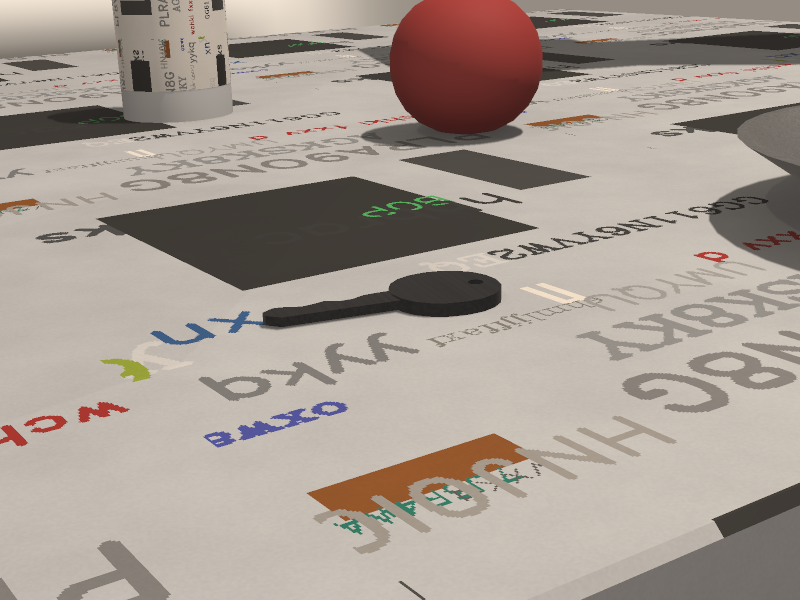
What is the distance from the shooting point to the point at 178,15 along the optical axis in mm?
574

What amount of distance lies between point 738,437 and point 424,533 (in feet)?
0.211

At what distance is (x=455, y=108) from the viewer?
0.499 meters

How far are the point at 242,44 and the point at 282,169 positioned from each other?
1.759 ft

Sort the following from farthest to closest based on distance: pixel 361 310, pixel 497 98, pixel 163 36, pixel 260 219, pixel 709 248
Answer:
pixel 163 36 → pixel 497 98 → pixel 260 219 → pixel 709 248 → pixel 361 310

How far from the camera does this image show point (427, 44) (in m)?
0.493

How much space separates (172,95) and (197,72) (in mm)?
16

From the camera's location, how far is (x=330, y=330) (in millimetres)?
278

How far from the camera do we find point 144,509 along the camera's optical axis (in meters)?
0.195

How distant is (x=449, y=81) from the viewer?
19.38 inches

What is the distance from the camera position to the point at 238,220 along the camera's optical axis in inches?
15.18

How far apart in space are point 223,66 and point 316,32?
1.553 feet

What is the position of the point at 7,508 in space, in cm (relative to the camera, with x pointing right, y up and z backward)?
(-6.4, -3.4, -19.7)

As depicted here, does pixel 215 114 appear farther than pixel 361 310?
Yes

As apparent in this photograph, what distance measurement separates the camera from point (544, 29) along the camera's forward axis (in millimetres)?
1006

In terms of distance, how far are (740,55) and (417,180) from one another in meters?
0.417

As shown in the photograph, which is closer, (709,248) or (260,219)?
(709,248)

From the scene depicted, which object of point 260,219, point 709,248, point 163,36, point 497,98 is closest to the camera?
point 709,248

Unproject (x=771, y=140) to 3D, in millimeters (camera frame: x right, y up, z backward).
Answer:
(115, 49, -375)

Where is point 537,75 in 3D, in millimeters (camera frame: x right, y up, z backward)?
(58, 94, -509)

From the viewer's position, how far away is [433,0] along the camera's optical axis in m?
0.504

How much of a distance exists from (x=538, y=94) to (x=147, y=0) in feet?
0.675
